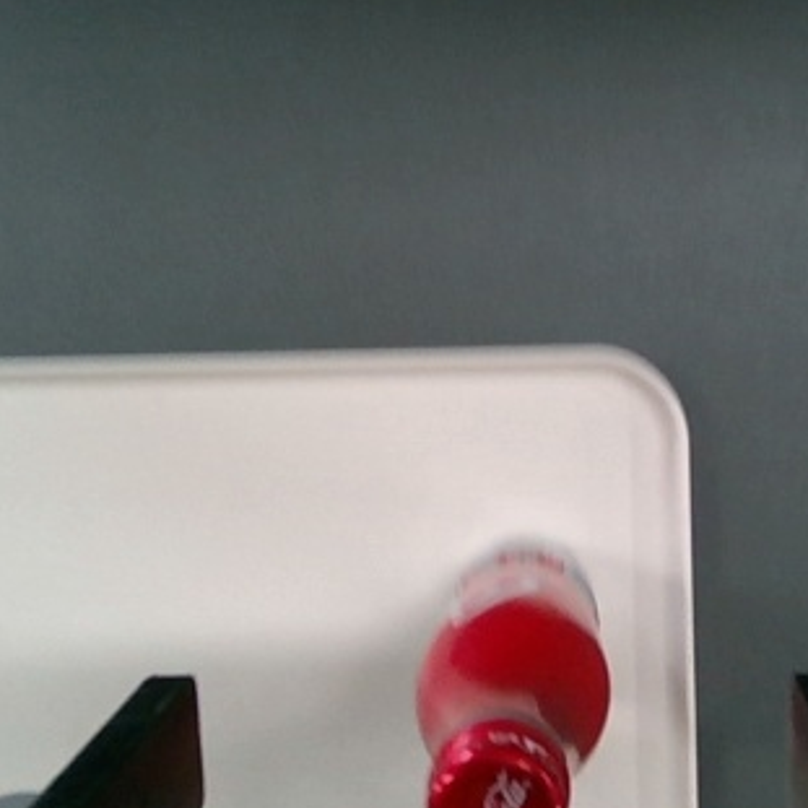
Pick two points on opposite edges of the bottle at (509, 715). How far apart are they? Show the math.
True size ≈ 5.2 cm
Edges: (419, 715), (606, 715)
Apparent size = 606 - 419 = 187 px
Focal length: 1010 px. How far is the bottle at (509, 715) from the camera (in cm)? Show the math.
Distance = focal length · true size / apparent size = 1010 · 5.2 / 187 = 28.1 cm
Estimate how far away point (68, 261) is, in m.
0.369
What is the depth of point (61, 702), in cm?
35.5
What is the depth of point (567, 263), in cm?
37.1
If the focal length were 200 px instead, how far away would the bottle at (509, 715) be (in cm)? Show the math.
Distance = focal length · true size / apparent size = 200 · 5.2 / 187 = 5.6 cm
